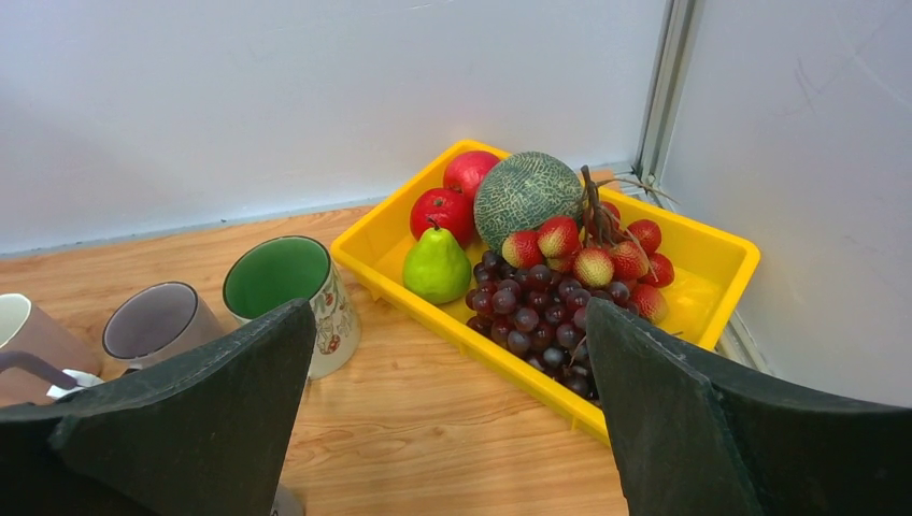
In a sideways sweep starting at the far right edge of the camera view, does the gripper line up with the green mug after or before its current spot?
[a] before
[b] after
b
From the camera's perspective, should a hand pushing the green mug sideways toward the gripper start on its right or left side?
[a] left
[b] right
a
